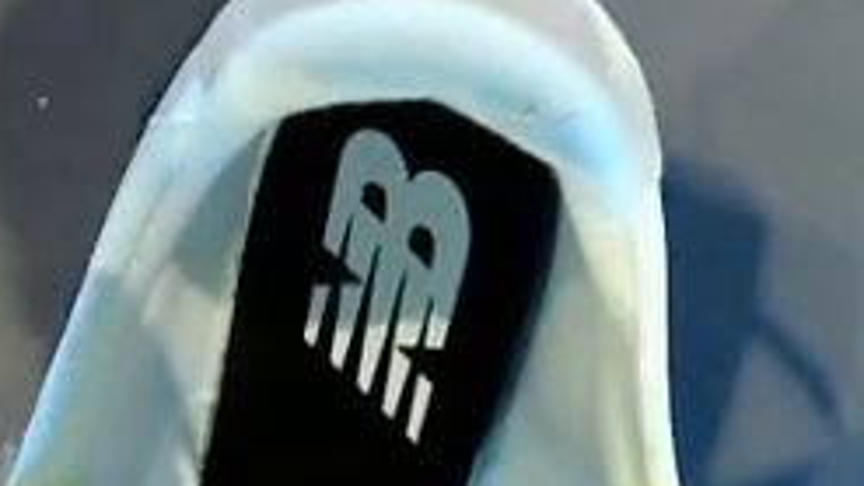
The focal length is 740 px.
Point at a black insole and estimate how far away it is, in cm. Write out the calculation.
Pixel: (404, 222)
Edge pixels: (216, 405), (473, 458)
Apparent span = √((473 - 216)² + (458 - 405)²) = 262 px
Physical span ≈ 5.3 cm
Distance from the camera = focal length × physical span / apparent span = 740 × 5.3 / 262 = 15.0 cm
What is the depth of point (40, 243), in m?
0.185
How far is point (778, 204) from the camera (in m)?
0.189
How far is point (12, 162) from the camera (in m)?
0.183
